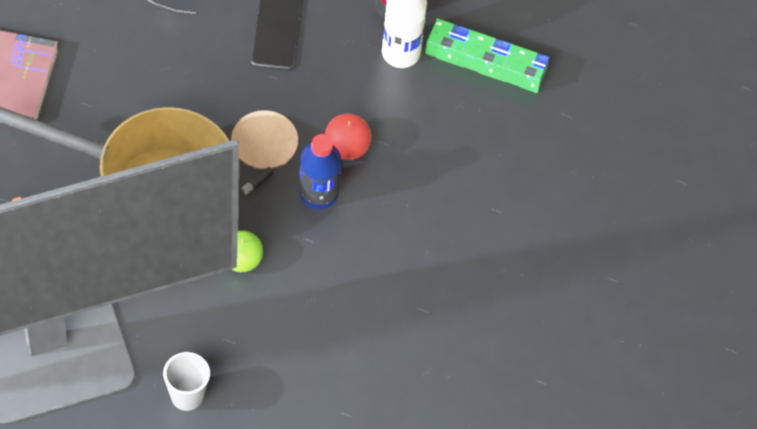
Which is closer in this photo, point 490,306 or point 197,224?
point 197,224

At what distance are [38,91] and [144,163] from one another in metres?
0.199

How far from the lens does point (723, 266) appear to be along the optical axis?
3889mm

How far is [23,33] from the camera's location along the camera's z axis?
402.5 centimetres

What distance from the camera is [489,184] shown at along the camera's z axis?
3.937 metres

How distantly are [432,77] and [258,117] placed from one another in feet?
0.933

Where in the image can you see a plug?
(257,180)

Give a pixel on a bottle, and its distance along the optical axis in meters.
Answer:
(320, 173), 3.809 meters

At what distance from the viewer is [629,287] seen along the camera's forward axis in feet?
12.677

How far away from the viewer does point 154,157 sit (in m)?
3.924

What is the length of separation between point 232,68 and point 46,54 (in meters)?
0.289

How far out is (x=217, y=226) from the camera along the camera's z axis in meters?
3.576

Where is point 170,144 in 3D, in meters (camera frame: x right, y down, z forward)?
(-0.319, -0.107, 3.922)

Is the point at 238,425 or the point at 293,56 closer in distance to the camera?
the point at 238,425

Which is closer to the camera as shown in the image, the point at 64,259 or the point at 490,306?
the point at 64,259

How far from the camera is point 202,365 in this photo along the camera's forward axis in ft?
12.105

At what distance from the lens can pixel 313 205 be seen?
3891 millimetres

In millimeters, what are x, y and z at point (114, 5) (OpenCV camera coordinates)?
(-418, -330, 4059)

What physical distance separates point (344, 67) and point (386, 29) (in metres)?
0.103
